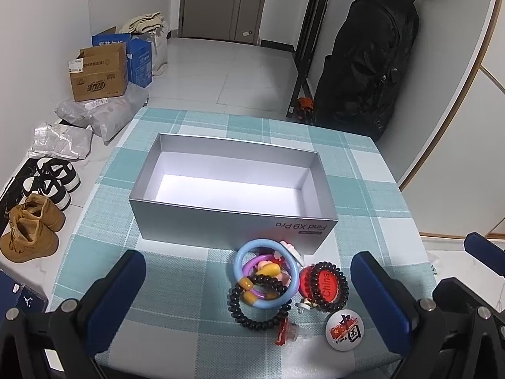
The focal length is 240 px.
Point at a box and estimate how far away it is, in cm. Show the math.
Pixel: (216, 193)
Edges: (229, 249), (240, 141)
Apparent span = √((240 − 229)² + (249 − 141)²) = 109 px
Real span ≈ 11.5 cm
Distance = focal length × real span ÷ apparent span = 240 × 11.5 ÷ 109 = 25.3 cm
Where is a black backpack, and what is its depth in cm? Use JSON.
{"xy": [361, 80], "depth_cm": 47.5}
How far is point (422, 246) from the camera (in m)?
0.26
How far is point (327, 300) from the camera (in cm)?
19.7
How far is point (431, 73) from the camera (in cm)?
36.6
